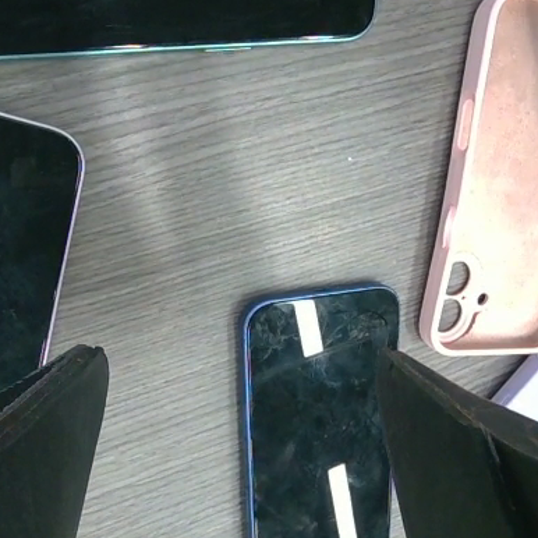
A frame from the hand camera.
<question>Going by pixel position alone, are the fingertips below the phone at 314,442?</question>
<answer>No</answer>
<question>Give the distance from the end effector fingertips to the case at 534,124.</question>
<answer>Roughly 179 mm</answer>
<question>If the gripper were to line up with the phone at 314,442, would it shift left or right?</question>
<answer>Right</answer>
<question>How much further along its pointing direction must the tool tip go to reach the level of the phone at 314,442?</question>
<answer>Roughly 19 mm</answer>
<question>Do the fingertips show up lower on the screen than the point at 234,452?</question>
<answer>No</answer>
